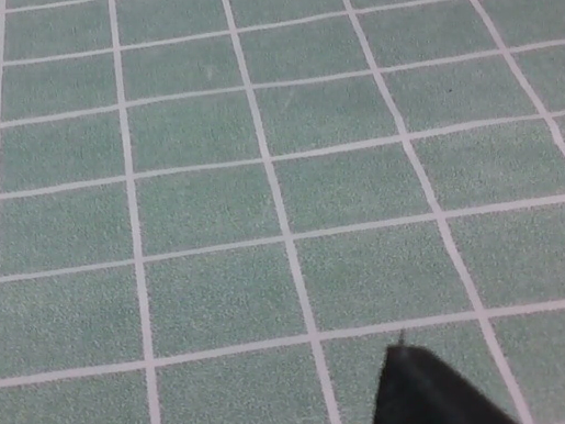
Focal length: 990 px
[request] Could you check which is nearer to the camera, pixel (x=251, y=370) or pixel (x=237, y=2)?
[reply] Pixel (x=251, y=370).
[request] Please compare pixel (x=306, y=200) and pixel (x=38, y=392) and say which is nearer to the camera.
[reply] Pixel (x=38, y=392).
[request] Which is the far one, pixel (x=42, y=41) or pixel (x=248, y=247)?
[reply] Pixel (x=42, y=41).
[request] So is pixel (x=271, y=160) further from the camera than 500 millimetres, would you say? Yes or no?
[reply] No.
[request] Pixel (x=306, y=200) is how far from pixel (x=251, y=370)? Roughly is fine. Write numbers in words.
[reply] Seventy millimetres.
